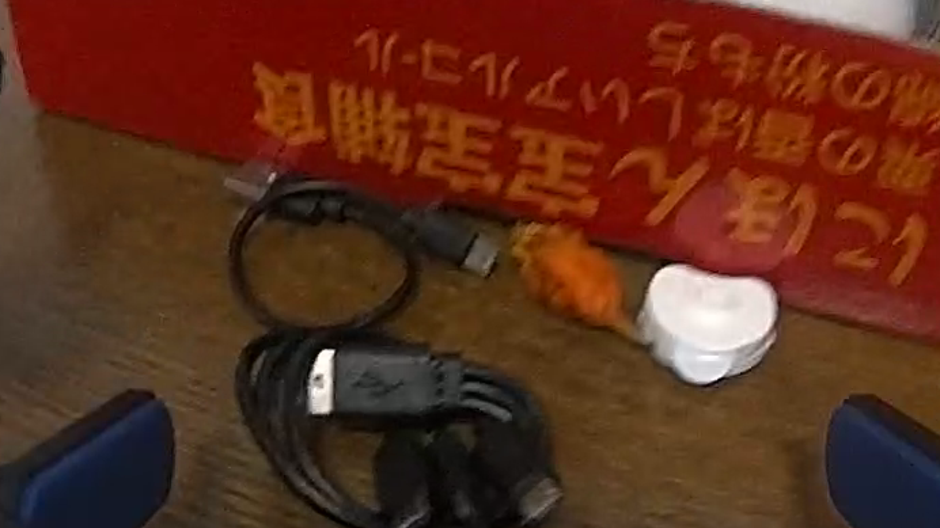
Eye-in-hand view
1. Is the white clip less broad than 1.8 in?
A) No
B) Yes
B
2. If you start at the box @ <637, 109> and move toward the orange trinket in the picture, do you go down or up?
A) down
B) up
A
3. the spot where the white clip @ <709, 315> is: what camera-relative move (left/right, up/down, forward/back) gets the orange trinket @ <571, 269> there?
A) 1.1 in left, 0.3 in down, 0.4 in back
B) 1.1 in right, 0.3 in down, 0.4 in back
B
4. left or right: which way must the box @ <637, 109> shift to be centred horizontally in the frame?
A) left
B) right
A
